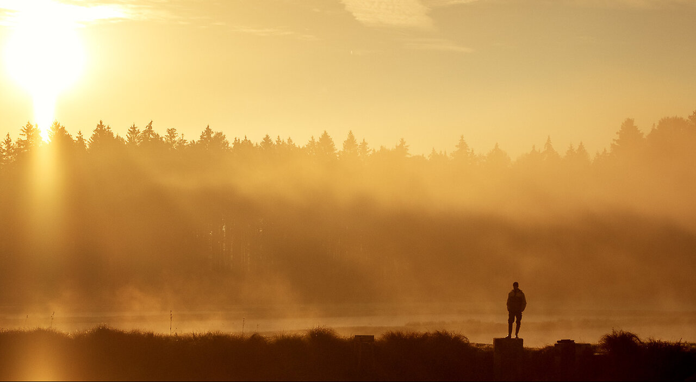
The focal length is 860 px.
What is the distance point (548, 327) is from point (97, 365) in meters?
37.9

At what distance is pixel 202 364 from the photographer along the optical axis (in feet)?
107

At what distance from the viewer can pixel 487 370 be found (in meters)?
32.8

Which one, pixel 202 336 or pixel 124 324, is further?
pixel 124 324

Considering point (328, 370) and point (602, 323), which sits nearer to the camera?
point (328, 370)

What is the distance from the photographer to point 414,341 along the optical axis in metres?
35.1

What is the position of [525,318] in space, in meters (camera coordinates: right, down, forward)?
(14.79, 10.60, 72.00)

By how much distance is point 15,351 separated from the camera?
34625 mm

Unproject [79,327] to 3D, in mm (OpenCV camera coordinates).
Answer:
(-17958, 9170, 57844)

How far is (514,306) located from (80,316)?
160 feet

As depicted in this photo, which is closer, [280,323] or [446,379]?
[446,379]

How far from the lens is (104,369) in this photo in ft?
105

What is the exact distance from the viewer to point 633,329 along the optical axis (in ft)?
195

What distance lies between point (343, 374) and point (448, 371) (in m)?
4.03

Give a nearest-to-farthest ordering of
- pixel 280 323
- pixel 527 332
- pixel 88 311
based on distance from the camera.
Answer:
pixel 527 332, pixel 280 323, pixel 88 311

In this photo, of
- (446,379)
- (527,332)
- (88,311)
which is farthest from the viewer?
(88,311)

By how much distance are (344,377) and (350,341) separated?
3.58 m

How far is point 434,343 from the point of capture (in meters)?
34.8

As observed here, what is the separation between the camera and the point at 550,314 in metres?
76.8

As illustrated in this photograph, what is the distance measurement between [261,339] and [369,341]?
493 centimetres

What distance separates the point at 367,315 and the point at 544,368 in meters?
43.6

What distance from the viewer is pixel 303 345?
35.0 meters

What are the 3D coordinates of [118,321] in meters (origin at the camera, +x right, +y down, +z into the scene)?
(-17.61, 10.00, 66.25)
